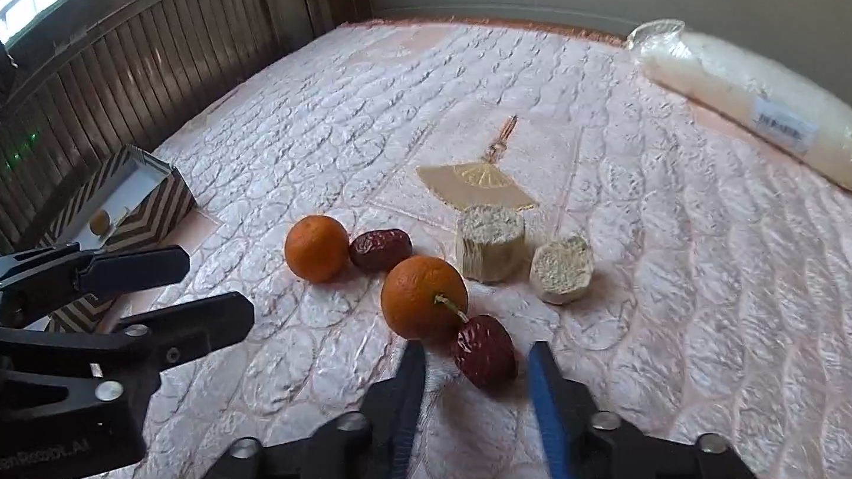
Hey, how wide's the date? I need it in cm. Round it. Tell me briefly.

Looks like 3 cm.

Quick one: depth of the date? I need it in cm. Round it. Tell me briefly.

I'd estimate 12 cm.

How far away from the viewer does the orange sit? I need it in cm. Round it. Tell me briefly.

Its depth is about 12 cm.

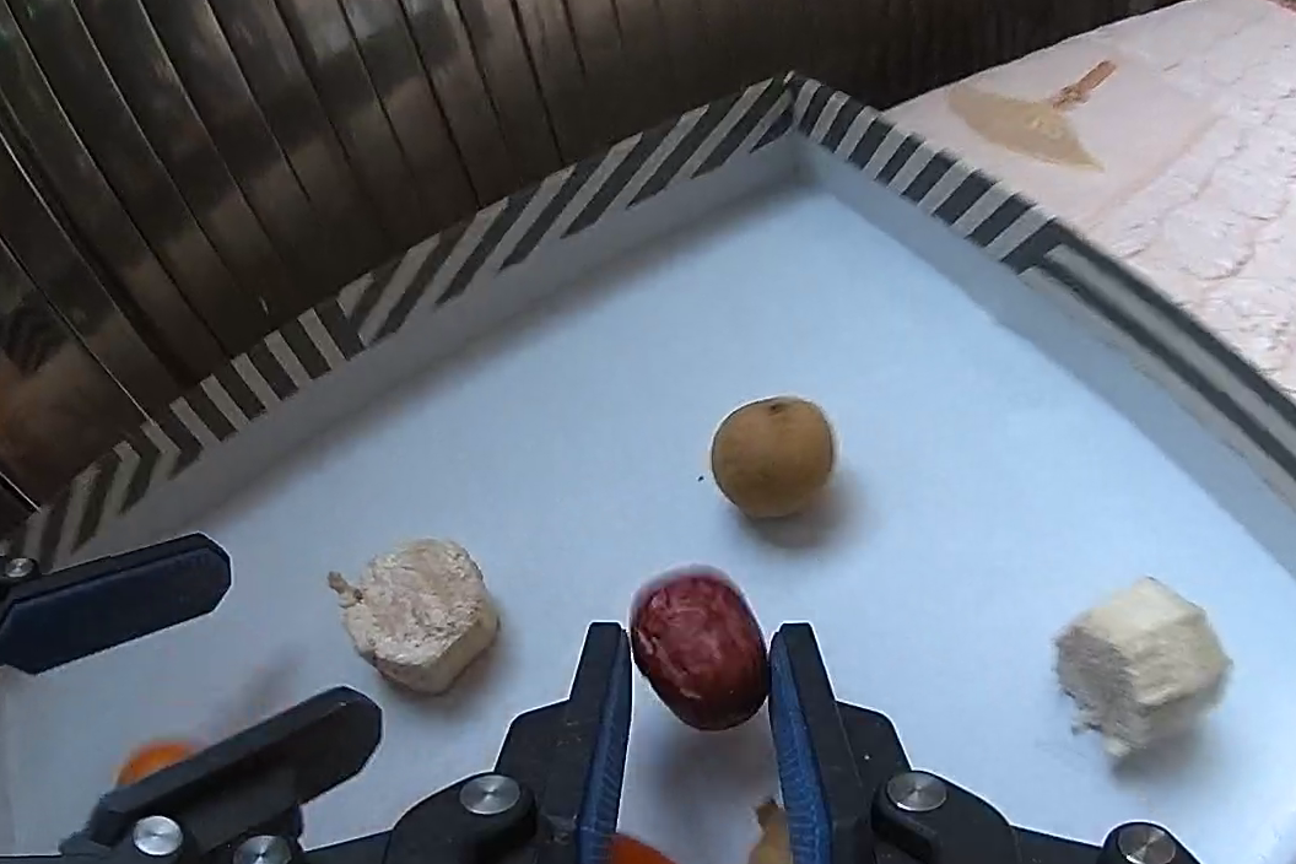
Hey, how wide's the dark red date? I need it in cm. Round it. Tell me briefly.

Looks like 2 cm.

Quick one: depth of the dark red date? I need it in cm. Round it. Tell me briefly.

I'd estimate 11 cm.

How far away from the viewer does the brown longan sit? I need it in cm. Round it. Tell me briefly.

Its depth is about 14 cm.

